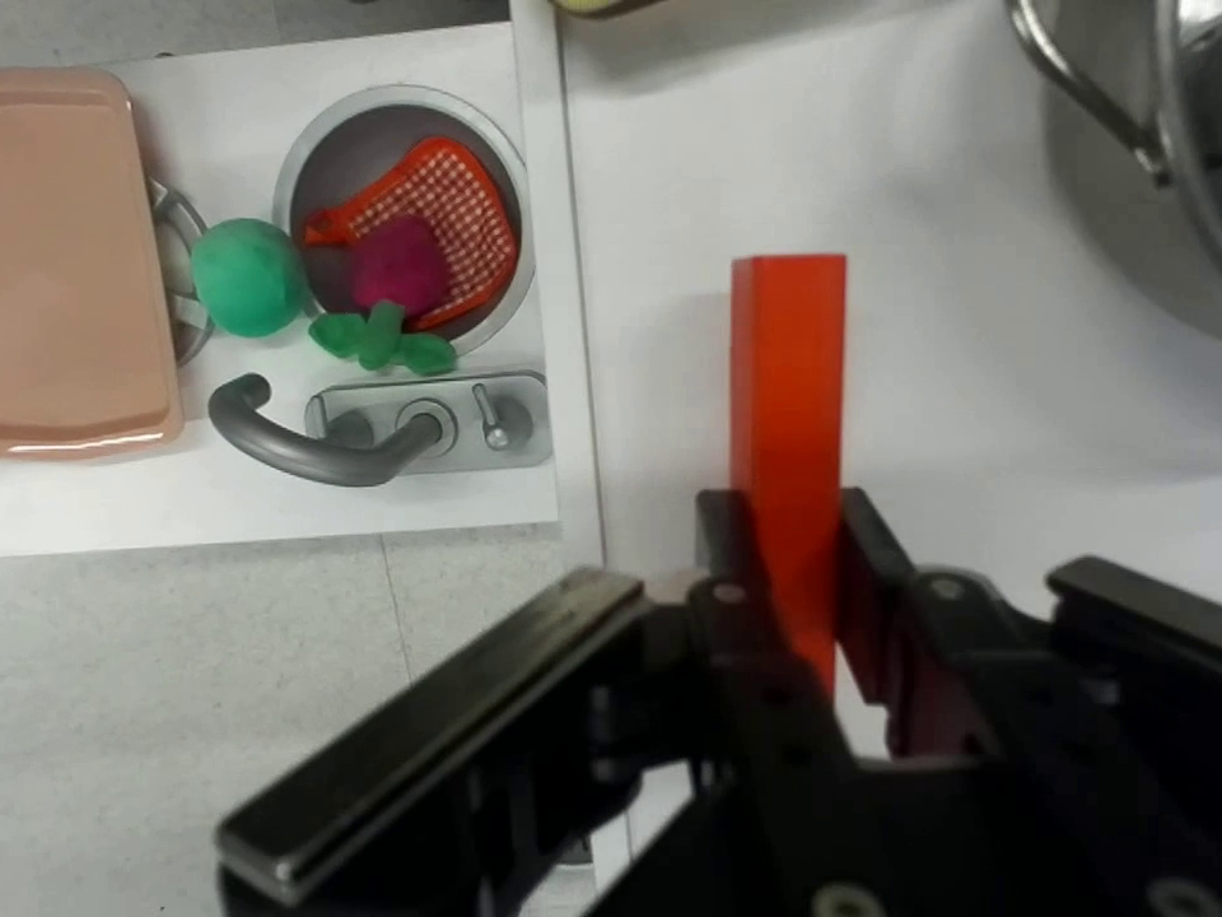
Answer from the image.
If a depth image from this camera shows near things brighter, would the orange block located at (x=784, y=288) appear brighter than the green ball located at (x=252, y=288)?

Yes

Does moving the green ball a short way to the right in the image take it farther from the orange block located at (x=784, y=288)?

No

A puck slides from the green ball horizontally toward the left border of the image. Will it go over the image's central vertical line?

No

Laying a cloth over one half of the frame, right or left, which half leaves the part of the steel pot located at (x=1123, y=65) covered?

Right

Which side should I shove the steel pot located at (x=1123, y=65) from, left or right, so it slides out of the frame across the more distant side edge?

Right

